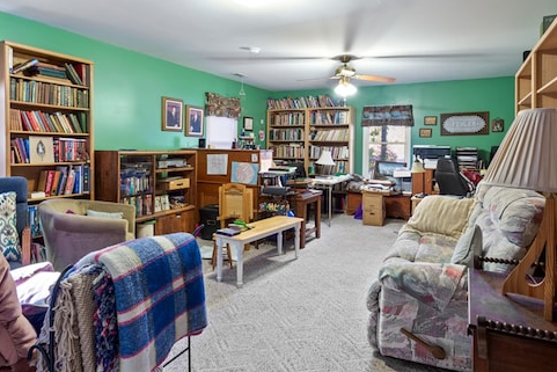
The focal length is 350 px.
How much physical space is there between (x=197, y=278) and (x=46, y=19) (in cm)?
317

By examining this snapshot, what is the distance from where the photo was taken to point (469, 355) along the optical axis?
1.89m

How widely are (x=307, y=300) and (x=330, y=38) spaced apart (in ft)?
8.66

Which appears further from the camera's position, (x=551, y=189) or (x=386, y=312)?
(x=386, y=312)

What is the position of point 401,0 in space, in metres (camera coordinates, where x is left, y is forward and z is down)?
(-0.98, 2.69, -1.47)

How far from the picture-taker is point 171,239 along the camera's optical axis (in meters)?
1.44

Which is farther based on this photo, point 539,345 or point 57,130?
point 57,130

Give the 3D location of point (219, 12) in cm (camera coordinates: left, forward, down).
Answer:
(51, 298, -151)

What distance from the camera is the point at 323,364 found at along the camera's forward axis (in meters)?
2.06

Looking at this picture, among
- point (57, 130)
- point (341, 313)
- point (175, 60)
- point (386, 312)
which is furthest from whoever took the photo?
point (175, 60)

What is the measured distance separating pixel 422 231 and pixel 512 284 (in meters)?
2.21

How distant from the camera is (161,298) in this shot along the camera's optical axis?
1.30m

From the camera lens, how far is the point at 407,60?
4566mm

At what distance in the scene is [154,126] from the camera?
15.4ft

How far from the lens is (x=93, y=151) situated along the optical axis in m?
3.65

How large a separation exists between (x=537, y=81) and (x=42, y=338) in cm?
318

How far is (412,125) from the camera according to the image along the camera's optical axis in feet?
20.5

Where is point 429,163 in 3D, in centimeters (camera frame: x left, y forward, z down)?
(-245, 564, -37)

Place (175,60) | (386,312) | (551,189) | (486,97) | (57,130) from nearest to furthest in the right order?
(551,189)
(386,312)
(57,130)
(175,60)
(486,97)

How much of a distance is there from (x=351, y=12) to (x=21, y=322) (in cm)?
299

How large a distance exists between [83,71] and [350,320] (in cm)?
342

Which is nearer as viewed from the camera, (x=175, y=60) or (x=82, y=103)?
(x=82, y=103)

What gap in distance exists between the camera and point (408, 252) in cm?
271
